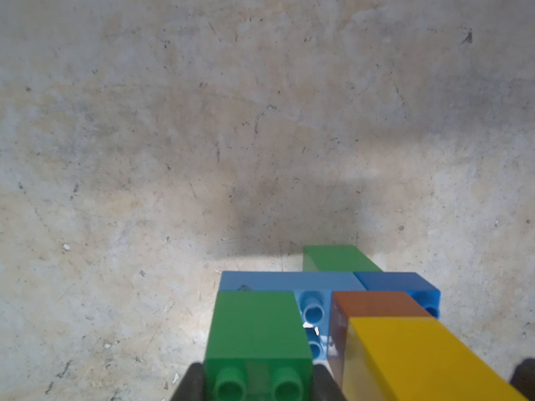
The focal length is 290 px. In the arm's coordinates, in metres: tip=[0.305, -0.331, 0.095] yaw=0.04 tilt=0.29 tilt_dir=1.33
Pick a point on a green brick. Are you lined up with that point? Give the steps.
Green brick: at (257, 356)
Spot straight below the gripper: (249, 371)
Gap right in the picture ≈ 0.001 m
Gap up in the picture ≈ 0.018 m
Picture right, in the arm's axes = (cos(yaw), sin(yaw)) = (cos(0.04), sin(0.04)) = (0.999, 0.040)
Picture up, in the arm's axes = (-sin(yaw), cos(yaw)) = (-0.040, 0.999)
Move = gap right × picture right + gap up × picture up = 0.001 × (0.999, 0.040) + 0.018 × (-0.040, 0.999) = (0.000, 0.018) m
New position = tip + move = (0.305, -0.331) + (0.000, 0.018) = (0.305, -0.313) m
Distance to move = √(0.000² + 0.018²) = 0.018 m
Lined up (within 0.02 m)? 0.018 < 0.02, so yes
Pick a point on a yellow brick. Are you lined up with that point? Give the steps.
Yellow brick: at (428, 400)
Spot straight below the gripper: (249, 371)
Gap right in the picture ≈ 0.039 m
Gap up in the picture ≈ 0.013 m (measured parallel to the ground, though from here the point appears below the landing spot)
Picture right, in the arm's axes = (cos(yaw), sin(yaw)) = (cos(0.04), sin(0.04)) = (0.999, 0.040)
Picture up, in the arm's axes = (-sin(yaw), cos(yaw)) = (-0.040, 0.999)
Move = gap right × picture right + gap up × picture up = 0.039 × (0.999, 0.040) + 0.013 × (-0.040, 0.999) = (0.038, 0.015) m
New position = tip + move = (0.305, -0.331) + (0.038, 0.015) = (0.343, -0.316) m
Distance to move = √(0.038² + 0.015²) = 0.041 m
Lined up (within 0.02 m)? 0.041 ≥ 0.02, so no
